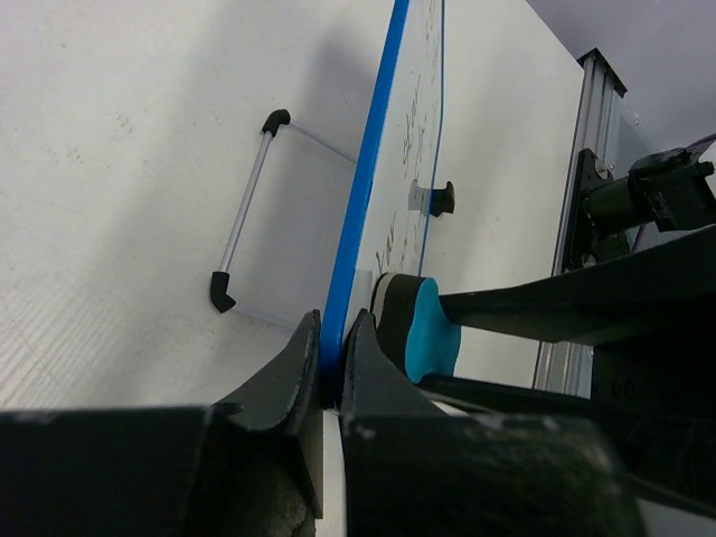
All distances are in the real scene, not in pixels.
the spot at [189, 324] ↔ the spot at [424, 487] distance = 24 cm
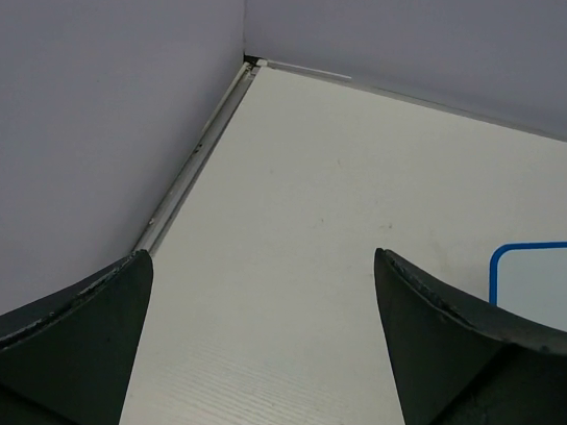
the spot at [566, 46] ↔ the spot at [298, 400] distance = 65 cm
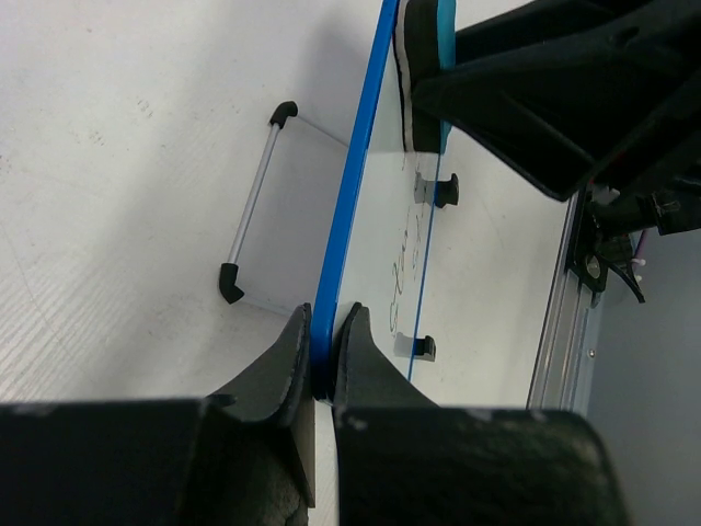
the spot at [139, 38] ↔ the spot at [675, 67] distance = 29 cm
